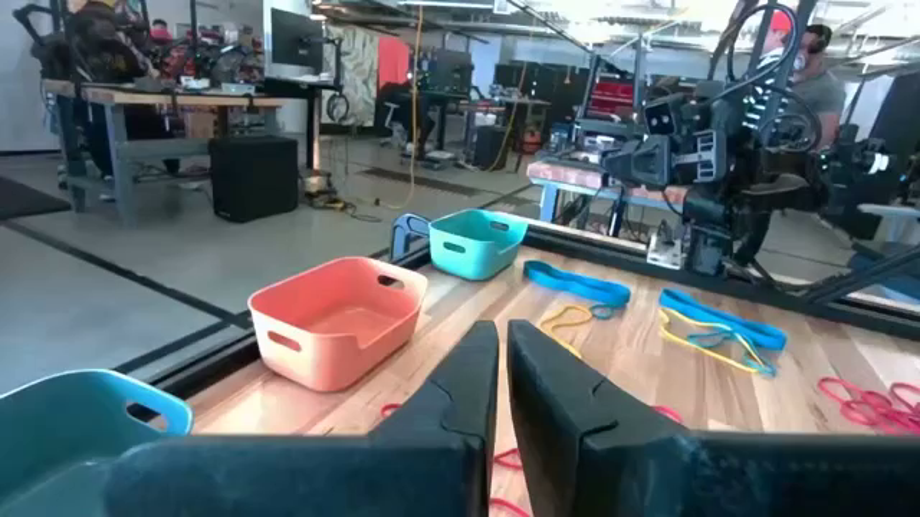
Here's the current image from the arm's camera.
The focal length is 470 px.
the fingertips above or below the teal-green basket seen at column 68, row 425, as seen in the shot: Above.
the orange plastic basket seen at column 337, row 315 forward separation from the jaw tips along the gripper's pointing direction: 33 cm.
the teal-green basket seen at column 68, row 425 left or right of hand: Left.
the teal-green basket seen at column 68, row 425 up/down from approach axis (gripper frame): Down by 12 cm.
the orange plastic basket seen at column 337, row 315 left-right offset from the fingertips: Left by 14 cm.
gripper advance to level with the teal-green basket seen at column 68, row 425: 12 cm.
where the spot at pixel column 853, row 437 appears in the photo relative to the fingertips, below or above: Below.
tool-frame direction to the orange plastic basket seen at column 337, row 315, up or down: Down.
